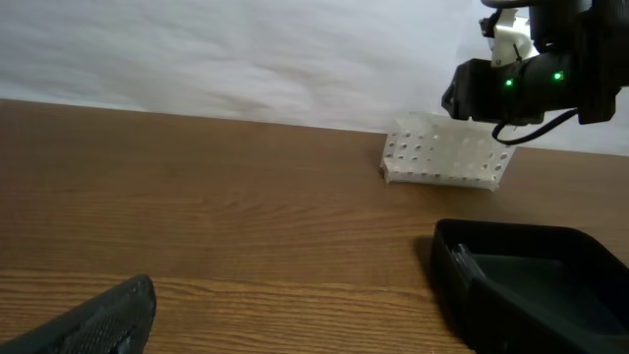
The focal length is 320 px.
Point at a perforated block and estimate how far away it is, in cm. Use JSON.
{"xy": [442, 154], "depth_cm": 46.4}
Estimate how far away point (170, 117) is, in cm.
59.8
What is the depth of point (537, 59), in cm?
30.1
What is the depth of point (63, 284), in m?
0.28
